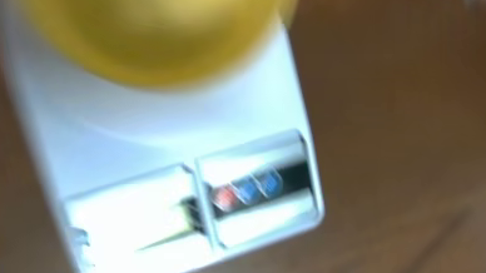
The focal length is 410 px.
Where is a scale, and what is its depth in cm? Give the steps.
Position in the image: (178, 173)
Edge pixels: (29, 146), (292, 58)
Apparent span = √((292 − 29)² + (146 − 58)²) = 277 px
Actual span ≈ 15.2 cm
Distance from the camera = focal length × actual span / apparent span = 410 × 15.2 / 277 = 22.5 cm
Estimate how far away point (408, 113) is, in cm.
30.0
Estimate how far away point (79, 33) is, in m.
0.185
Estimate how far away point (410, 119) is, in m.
0.300
